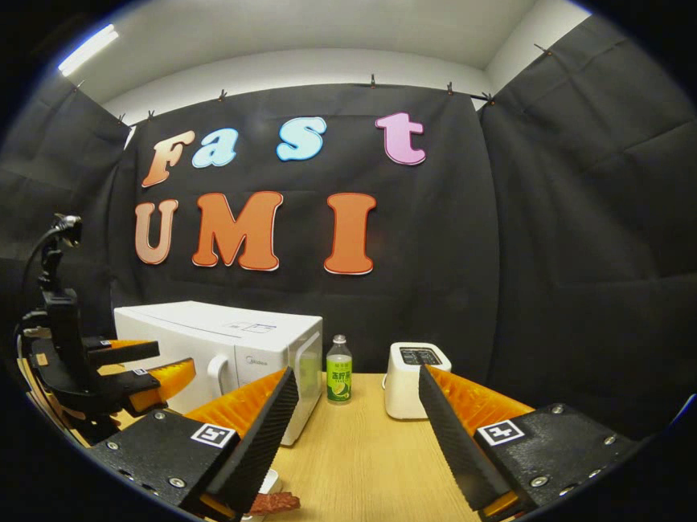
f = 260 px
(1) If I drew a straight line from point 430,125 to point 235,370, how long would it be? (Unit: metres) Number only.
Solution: 1.081
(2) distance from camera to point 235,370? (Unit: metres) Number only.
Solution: 0.336
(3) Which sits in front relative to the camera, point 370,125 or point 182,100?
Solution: point 370,125
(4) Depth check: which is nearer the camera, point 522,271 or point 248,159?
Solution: point 522,271
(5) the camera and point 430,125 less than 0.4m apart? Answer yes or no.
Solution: No.
